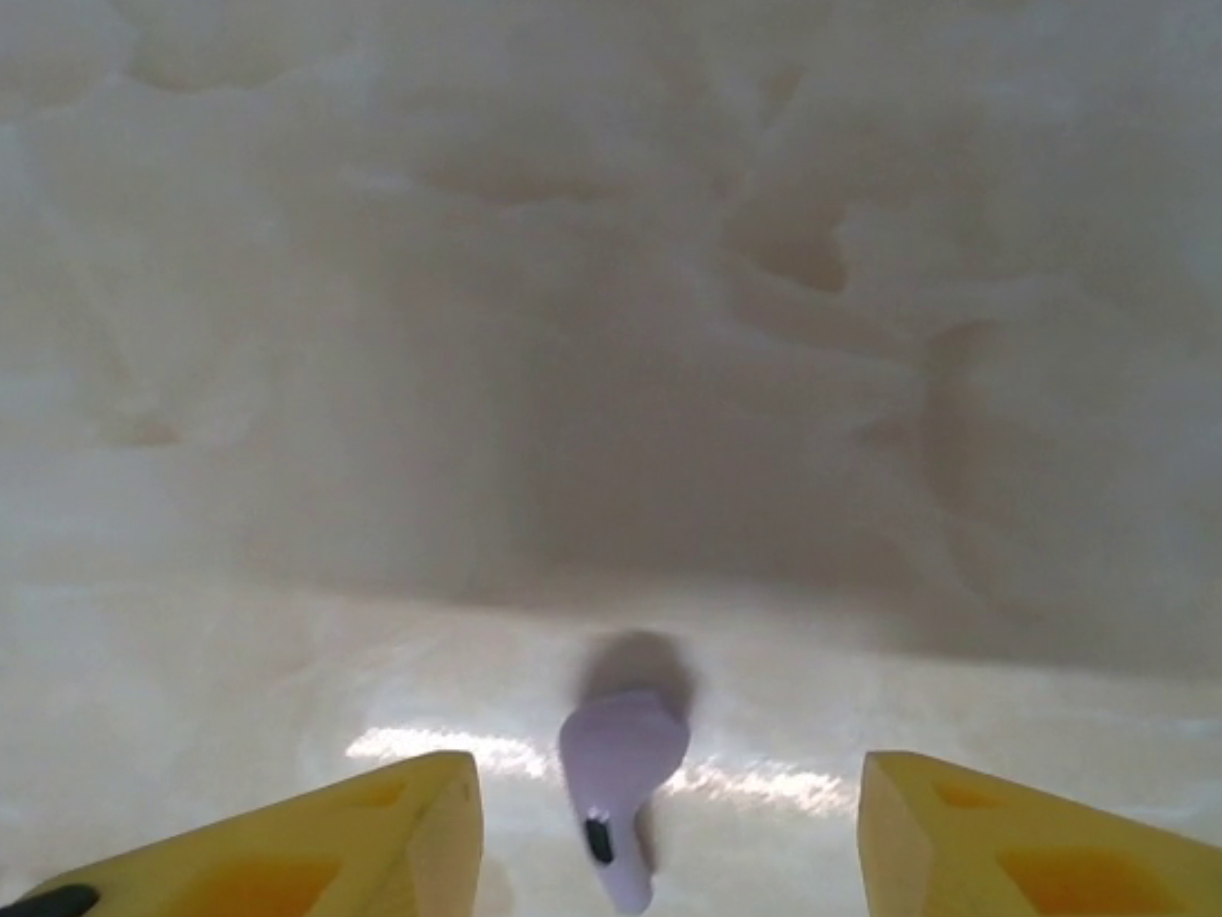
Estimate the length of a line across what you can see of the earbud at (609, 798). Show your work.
Physical size ≈ 2.1 cm
Opposite edges: (594, 864), (635, 690)
Apparent size = √((635 - 594)² + (864 - 690)²) = 179 px
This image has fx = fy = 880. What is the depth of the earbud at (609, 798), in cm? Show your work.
Distance from the camera = focal length × physical size / apparent size = 880 × 2.1 / 179 = 10.3 cm
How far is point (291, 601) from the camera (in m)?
0.117
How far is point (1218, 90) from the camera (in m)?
0.091
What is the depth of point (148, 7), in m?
0.101
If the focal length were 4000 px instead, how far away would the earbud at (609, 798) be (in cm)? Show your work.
Distance from the camera = focal length × physical size / apparent size = 4000 × 2.1 / 179 = 46.9 cm
